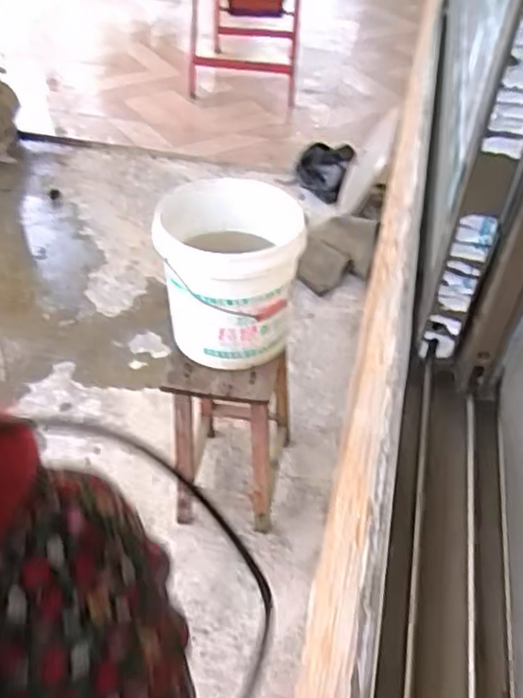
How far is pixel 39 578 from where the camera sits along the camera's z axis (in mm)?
213

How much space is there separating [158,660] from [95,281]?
223.4 cm

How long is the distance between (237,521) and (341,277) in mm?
1137

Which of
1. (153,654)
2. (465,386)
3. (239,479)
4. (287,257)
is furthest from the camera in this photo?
(239,479)

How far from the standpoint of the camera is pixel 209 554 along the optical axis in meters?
1.50

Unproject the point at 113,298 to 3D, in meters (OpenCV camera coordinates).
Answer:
(-0.521, -0.167, 2.313)

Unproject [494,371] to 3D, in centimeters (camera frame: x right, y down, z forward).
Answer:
(15.9, 1.7, 45.6)

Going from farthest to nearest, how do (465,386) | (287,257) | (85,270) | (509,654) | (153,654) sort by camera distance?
(85,270) → (287,257) → (465,386) → (509,654) → (153,654)

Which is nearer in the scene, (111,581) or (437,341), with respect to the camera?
(111,581)

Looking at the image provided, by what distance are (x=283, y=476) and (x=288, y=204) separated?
27.49 inches

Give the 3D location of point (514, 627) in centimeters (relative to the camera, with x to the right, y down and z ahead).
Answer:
(13.5, 14.9, 34.2)

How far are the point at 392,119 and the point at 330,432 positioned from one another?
1506 millimetres

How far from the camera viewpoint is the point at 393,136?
273.1 cm

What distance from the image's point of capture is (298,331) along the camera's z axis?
2.23 meters

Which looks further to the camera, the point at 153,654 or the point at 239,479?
the point at 239,479

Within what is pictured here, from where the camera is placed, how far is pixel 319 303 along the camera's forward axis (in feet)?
7.71

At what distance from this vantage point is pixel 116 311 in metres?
2.27

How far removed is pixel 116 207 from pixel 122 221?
162 mm

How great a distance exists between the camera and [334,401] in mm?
1857

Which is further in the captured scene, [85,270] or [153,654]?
[85,270]

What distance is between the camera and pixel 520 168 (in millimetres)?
377

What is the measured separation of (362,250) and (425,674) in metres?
2.25

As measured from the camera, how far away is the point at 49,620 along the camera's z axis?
21.7 cm
